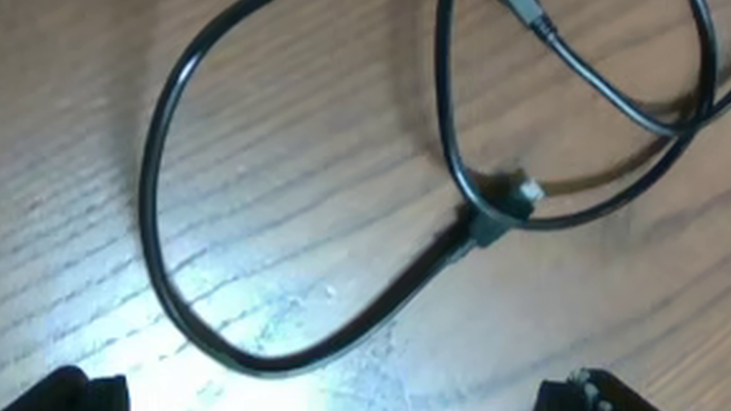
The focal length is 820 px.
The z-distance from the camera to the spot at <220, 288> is 9.3 inches.
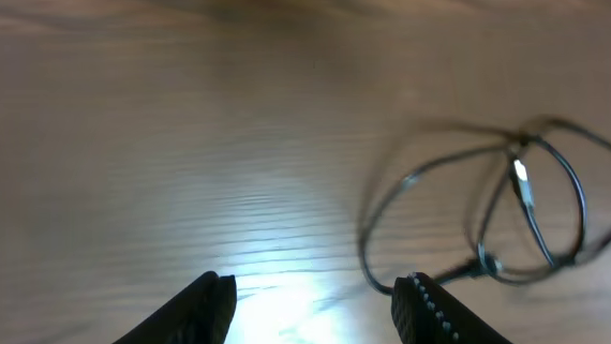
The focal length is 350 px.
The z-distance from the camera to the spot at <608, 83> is 10.5 inches.
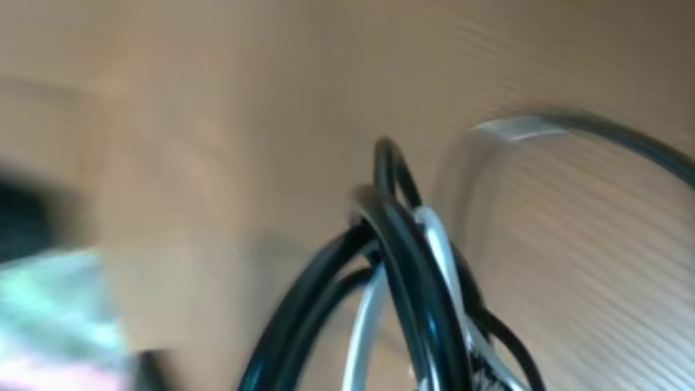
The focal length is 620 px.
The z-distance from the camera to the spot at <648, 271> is 7.0 inches.
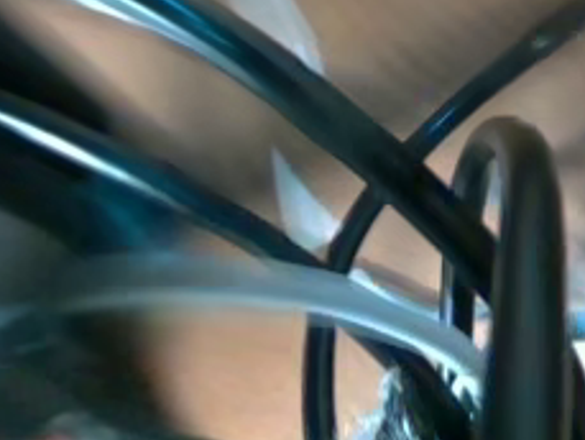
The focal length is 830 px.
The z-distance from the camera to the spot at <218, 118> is 16.4 inches.
